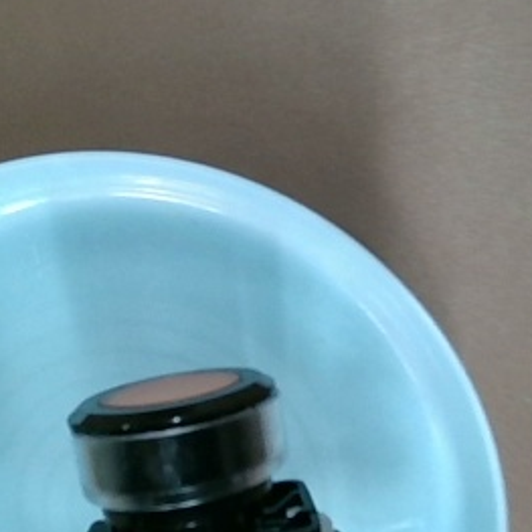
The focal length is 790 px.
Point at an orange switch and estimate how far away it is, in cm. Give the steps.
Position in the image: (179, 444)
Endpoints: (79, 458), (278, 422)
Size in pixels = √((278 − 79)² + (458 − 422)²) = 202 px
True size ≈ 3.4 cm
Distance from the camera = focal length × true size / size in pixels = 790 × 3.4 / 202 = 13.3 cm
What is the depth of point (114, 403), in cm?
13.7
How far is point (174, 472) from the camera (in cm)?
12.5
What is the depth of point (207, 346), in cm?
19.0
